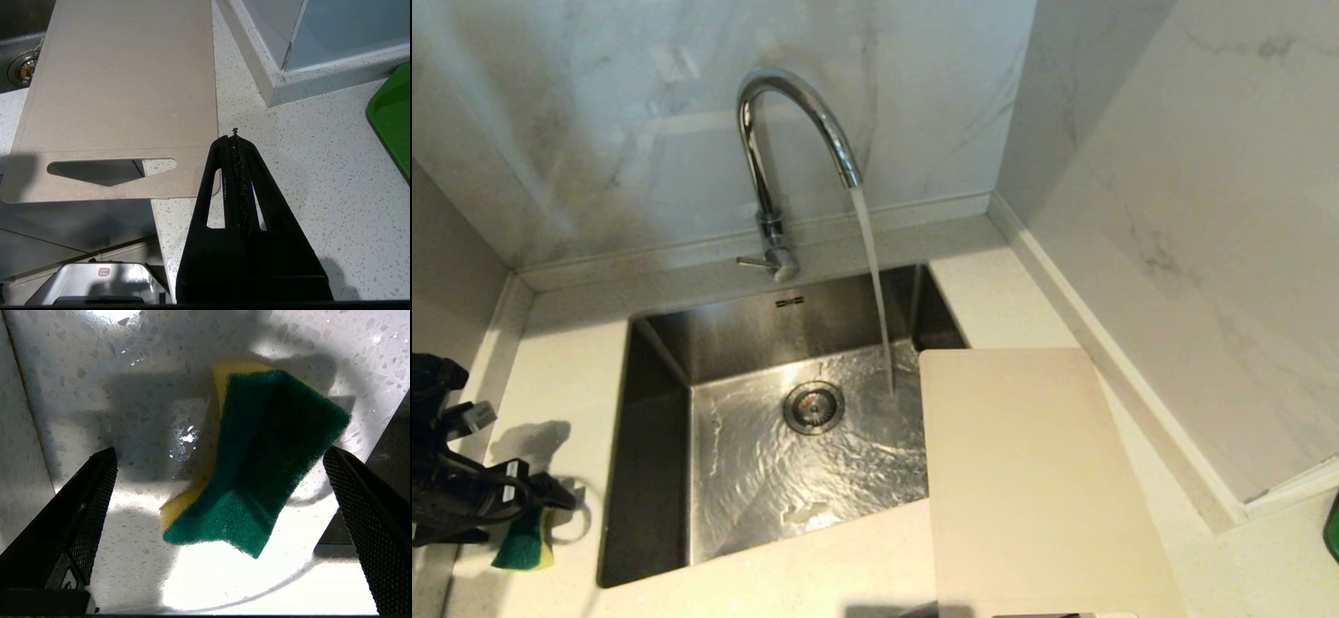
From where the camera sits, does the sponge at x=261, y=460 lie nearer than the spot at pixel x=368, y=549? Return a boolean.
False

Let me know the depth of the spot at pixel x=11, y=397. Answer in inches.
4.0 inches.

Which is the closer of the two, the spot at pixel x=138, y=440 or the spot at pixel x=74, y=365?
The spot at pixel x=74, y=365.

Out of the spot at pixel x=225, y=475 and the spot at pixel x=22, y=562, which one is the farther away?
The spot at pixel x=225, y=475.

